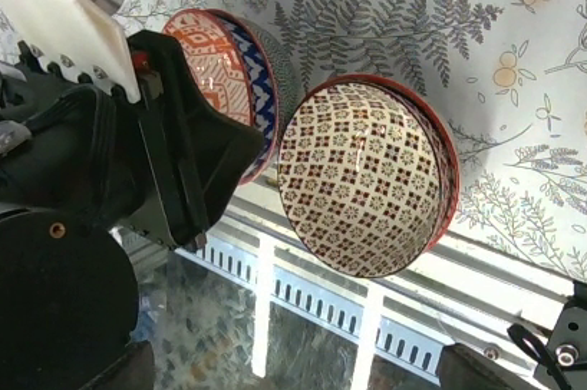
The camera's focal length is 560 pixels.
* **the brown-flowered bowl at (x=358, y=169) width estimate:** 112 millimeters
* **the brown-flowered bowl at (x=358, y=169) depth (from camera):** 321 millimeters
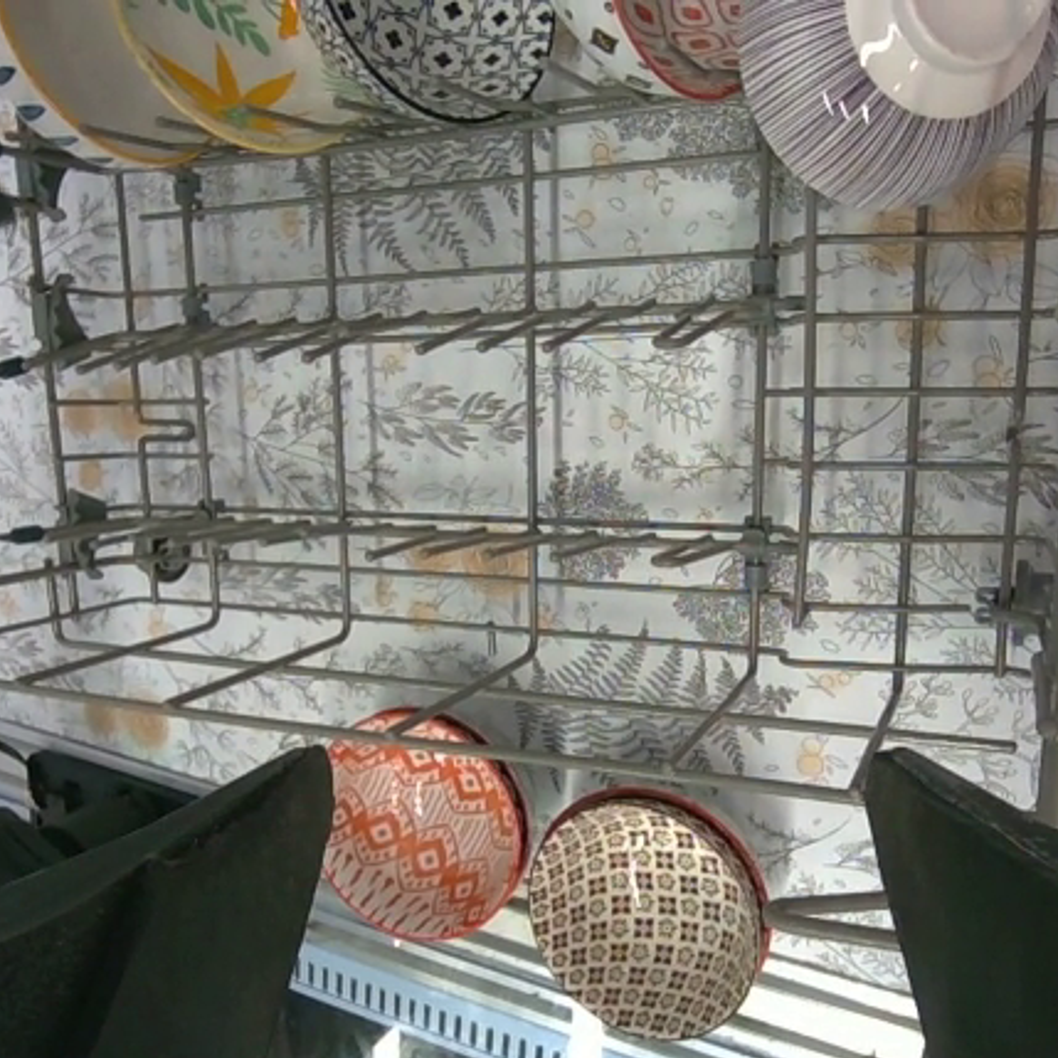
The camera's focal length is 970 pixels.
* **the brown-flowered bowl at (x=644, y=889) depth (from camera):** 439 millimeters
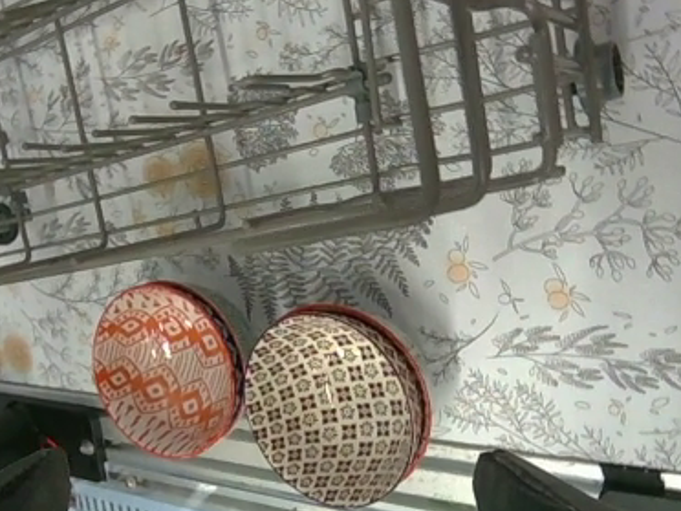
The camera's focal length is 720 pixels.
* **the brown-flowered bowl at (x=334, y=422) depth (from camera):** 407 millimeters
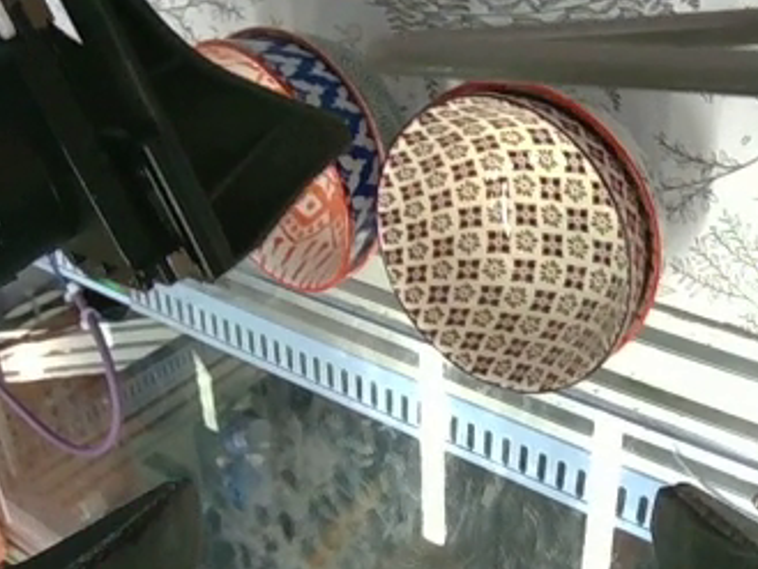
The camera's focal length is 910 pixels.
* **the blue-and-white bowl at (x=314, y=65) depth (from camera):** 364 millimeters
